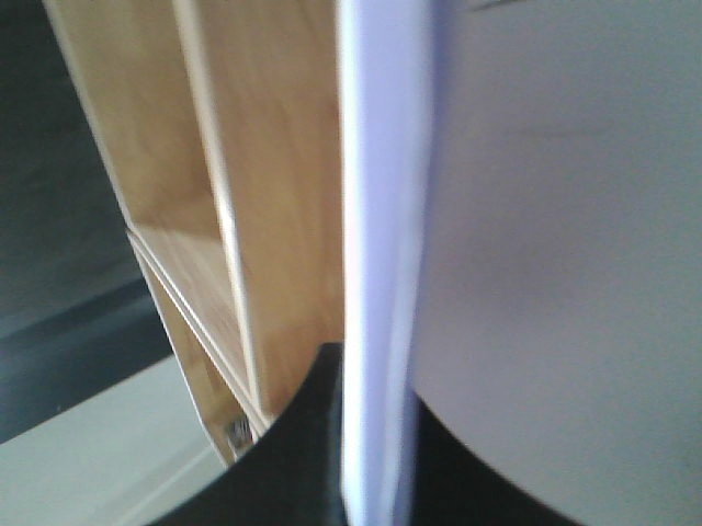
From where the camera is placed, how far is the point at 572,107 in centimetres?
17.6

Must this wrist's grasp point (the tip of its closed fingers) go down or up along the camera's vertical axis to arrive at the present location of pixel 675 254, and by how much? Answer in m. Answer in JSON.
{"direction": "up", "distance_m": 0.028}

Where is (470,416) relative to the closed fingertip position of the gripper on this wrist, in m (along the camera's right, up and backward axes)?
(0.062, -0.059, -0.163)

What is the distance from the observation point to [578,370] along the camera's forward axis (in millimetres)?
214

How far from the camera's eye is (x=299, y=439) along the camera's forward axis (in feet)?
0.26

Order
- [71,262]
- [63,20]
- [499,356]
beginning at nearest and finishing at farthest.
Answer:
[499,356] < [63,20] < [71,262]

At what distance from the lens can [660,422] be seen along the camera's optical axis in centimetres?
19.1

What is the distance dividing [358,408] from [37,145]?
1.18 metres

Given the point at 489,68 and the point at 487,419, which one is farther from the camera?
the point at 487,419

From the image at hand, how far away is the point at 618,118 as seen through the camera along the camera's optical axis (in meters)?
0.17

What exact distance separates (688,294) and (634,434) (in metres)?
0.07

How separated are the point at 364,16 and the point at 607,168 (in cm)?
10.0

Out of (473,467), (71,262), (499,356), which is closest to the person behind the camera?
(473,467)

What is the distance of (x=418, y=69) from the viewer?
18.8cm

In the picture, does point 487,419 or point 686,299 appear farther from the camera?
point 487,419

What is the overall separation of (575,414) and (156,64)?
471 mm

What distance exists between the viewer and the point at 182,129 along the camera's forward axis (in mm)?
574

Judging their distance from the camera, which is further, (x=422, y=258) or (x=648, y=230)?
(x=422, y=258)

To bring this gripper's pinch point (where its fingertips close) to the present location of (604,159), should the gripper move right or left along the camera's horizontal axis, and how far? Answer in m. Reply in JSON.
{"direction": "right", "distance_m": 0.081}

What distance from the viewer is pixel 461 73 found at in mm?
201

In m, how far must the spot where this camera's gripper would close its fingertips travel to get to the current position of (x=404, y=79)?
0.10

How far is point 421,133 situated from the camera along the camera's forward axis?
0.656 feet

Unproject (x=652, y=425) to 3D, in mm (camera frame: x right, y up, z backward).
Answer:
(108, -64, -195)

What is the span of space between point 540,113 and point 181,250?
467mm

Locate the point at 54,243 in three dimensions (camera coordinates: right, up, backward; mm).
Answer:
(-662, 7, -1226)

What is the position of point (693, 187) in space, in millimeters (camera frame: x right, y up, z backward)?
(98, 17, -156)
